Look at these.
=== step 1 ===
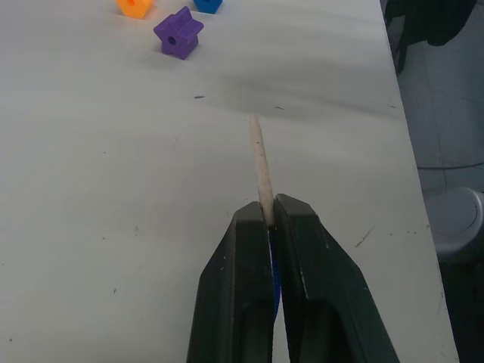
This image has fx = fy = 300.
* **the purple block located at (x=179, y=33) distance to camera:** 0.240 m
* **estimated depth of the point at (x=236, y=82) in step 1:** 0.244 m
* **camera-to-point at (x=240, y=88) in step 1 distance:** 0.239 m
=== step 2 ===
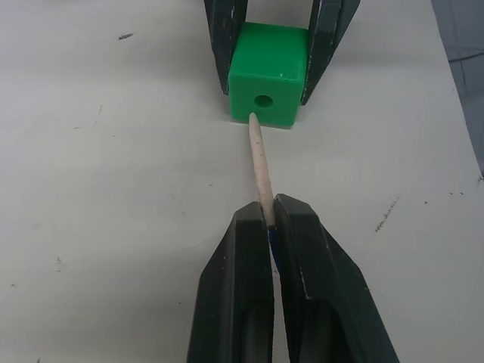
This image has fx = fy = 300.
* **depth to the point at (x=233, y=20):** 0.111 m
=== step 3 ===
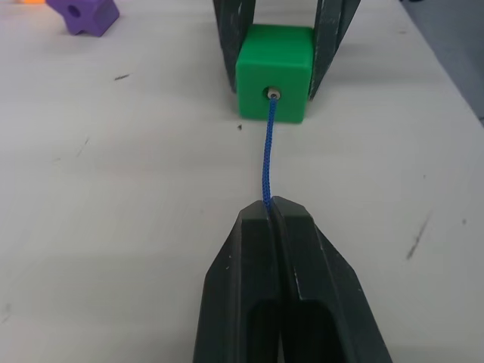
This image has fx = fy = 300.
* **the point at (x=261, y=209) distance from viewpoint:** 0.086 m
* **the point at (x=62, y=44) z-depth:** 0.185 m
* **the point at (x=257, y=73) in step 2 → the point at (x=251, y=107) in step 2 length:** 0.017 m
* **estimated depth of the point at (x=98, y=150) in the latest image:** 0.127 m
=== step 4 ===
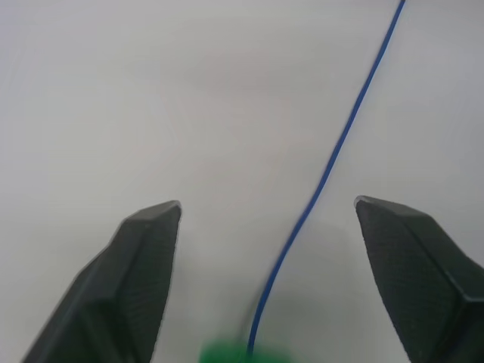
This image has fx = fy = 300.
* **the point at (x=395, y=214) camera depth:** 0.075 m
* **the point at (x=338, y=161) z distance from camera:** 0.132 m
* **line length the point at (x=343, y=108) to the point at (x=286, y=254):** 0.075 m
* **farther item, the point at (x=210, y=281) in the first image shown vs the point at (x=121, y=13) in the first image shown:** the point at (x=121, y=13) in the first image shown
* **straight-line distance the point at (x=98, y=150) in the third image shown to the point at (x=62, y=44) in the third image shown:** 0.105 m
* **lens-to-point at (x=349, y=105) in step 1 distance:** 0.241 m
